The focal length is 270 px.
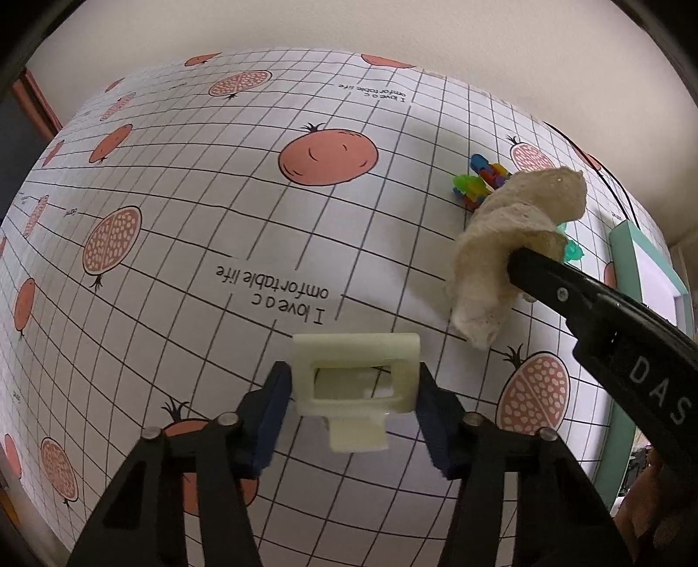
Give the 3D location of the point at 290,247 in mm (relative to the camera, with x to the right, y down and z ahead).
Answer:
(-35, -27, 154)

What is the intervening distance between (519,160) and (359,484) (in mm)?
304

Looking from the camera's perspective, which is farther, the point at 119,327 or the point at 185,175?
the point at 185,175

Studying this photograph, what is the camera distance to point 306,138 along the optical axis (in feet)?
0.61

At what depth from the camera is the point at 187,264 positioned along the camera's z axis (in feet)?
0.47

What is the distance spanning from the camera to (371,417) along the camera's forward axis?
10.7cm

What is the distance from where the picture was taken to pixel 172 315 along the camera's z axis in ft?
0.43

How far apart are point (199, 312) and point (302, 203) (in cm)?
9.3

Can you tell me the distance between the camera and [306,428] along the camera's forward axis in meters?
0.12

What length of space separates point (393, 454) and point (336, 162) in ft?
0.63

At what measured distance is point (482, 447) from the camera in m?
0.06

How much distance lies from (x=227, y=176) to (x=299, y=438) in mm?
178

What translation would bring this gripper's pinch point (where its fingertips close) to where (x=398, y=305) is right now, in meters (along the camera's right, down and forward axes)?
(0.028, -0.028, 0.018)

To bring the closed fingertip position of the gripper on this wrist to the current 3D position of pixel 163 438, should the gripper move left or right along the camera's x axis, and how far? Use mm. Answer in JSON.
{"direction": "left", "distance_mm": 58}

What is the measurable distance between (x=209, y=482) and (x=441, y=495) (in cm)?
12.9

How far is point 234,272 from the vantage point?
0.479ft

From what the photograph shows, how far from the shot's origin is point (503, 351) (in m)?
0.14

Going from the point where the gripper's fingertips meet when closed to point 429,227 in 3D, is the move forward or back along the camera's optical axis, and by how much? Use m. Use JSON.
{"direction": "forward", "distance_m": 0.036}

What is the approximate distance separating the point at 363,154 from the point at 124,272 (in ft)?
0.63

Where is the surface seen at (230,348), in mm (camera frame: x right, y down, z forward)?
(-63, 29, 131)

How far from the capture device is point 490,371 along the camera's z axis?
0.14m

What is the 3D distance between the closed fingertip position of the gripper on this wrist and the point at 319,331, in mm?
23

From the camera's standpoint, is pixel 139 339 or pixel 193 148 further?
pixel 193 148

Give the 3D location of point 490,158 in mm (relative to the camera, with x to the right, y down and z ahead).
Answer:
(132, -126, 201)
